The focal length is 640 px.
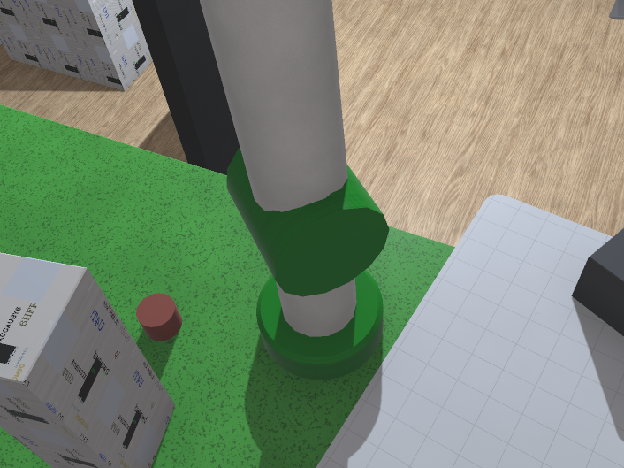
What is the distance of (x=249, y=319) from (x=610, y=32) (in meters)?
1.907

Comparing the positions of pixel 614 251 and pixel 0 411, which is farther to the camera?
pixel 614 251

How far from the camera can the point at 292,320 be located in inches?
18.96

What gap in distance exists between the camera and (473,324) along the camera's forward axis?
0.523 meters

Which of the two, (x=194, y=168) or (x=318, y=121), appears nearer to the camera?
(x=318, y=121)

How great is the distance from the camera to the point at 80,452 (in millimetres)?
399

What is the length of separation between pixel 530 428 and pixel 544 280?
0.435ft

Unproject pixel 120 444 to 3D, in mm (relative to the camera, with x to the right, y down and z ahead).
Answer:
(-127, 139, 420)

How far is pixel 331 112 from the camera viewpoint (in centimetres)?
32.5

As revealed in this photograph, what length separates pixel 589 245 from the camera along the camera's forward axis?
560 millimetres

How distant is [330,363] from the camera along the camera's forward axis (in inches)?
18.87

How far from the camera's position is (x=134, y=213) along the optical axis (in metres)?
0.629

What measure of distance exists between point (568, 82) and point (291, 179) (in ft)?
5.815

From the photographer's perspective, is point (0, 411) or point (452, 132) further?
point (452, 132)

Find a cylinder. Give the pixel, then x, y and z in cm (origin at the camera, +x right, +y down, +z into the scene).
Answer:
[159, 317], at (-12.6, 6.9, 52.5)

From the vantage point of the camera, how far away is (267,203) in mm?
373

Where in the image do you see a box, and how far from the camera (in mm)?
(57,369), 336 mm

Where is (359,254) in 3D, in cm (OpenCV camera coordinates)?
(3.0, 1.3, 40.1)

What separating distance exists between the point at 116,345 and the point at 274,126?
179 millimetres
